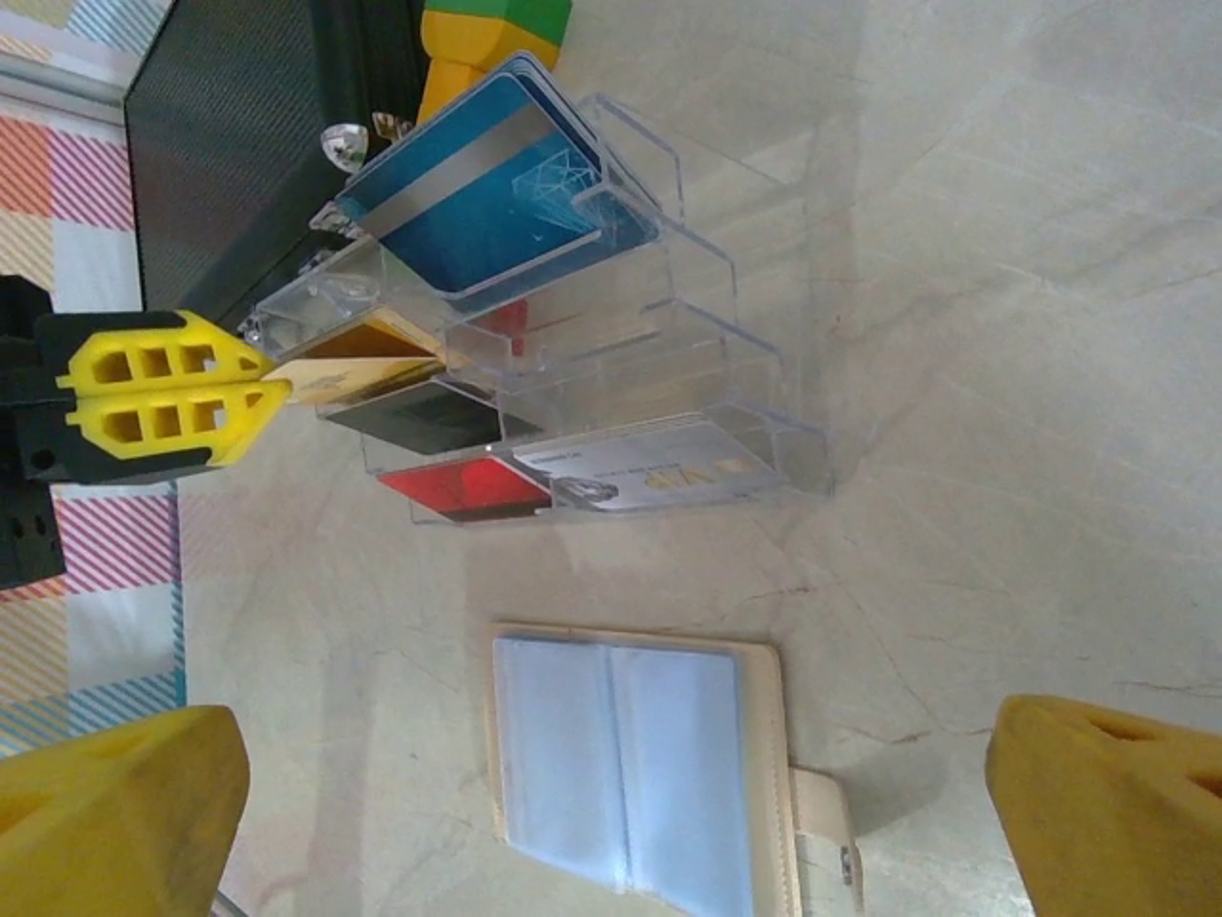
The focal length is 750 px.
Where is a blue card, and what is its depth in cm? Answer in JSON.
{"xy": [478, 201], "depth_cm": 20.6}
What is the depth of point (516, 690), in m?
0.33
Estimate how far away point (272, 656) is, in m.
0.54
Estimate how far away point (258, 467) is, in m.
0.55
